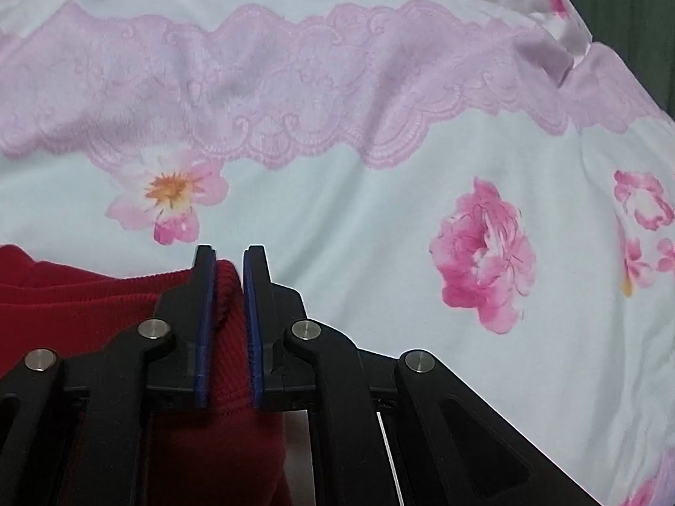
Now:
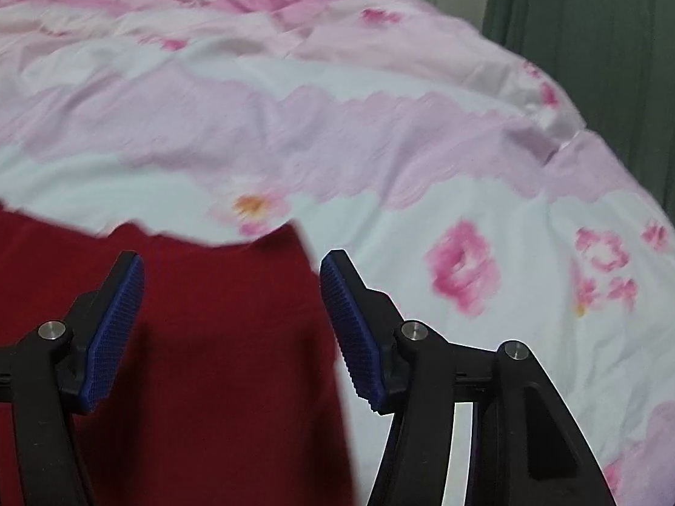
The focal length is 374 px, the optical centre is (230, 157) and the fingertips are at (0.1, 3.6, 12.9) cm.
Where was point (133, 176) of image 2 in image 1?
[18, 171]
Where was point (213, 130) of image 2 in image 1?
[116, 86]
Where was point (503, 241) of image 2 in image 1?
[534, 204]
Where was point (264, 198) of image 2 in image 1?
[190, 176]
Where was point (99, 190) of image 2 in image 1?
out of view
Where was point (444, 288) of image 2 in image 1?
[463, 292]
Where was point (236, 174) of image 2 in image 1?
[150, 144]
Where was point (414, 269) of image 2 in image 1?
[417, 267]
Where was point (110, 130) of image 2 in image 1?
out of view
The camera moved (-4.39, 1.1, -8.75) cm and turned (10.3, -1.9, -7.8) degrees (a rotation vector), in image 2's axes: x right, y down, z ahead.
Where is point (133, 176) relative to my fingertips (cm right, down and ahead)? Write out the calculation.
Same point in image 1: (18, 171)
Lens distortion: too large to triangulate
Depth ≈ 27.7 cm
Right of the camera ≈ -7.4 cm
Down from the camera ≈ 1.4 cm
From the fingertips = (right, down, depth) − fingertips = (-7.4, 1.4, 27.7) − (0.1, 3.6, 12.9) = (-7.5, -2.2, 14.8) cm
Is that point where the fingertips would close? no
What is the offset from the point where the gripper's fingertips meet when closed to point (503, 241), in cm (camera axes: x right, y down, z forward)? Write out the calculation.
Same point in image 1: (534, 204)
Lens distortion: large, but it mostly cancels out here
Corrected for the turn = (534, 204) rotated by (-10.3, 1.9, 7.8) degrees = (557, 323)
Disparity in y = 323 − 241 = 82 px
Pixels from centre = 323 − 157 = 166 px
Depth = (focal length × move down − pixels from centre × move ahead) ÷ disparity = (374 × 1.1 − 166 × (-8.75)) ÷ 82 = (411.4 − (-1452.5)) ÷ 82 = 1863.9 ÷ 82 = 22.7 cm
Right of the camera ≈ 21.0 cm
Down from the camera ≈ 6.5 cm
From the fingertips = (right, down, depth) − fingertips = (21.0, 6.5, 22.7) − (0.1, 3.6, 12.9) = (20.9, 2.9, 9.8) cm
Is that point where the fingertips would close? no
